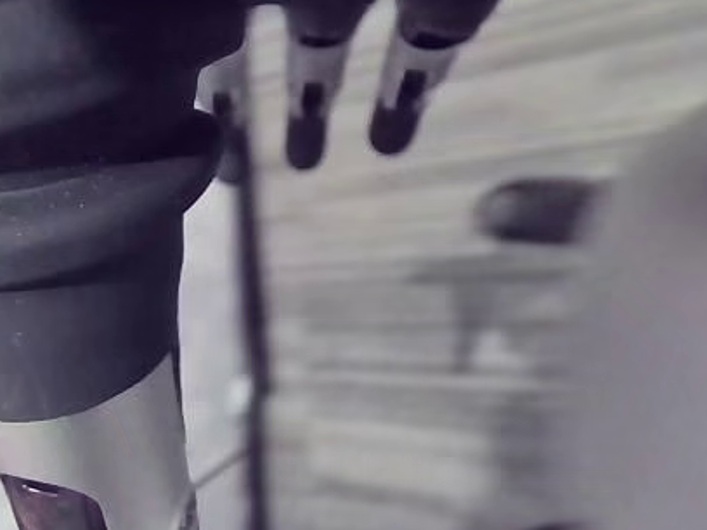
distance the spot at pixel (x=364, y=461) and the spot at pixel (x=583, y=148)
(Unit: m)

0.421 metres

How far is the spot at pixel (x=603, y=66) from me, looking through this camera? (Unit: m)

0.549 metres

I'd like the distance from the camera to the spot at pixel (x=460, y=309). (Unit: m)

0.607 metres

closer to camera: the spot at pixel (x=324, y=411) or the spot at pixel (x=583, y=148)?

the spot at pixel (x=583, y=148)

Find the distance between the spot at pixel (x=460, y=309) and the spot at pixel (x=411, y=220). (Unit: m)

0.112 metres

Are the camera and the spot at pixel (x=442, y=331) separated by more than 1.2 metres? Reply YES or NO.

NO

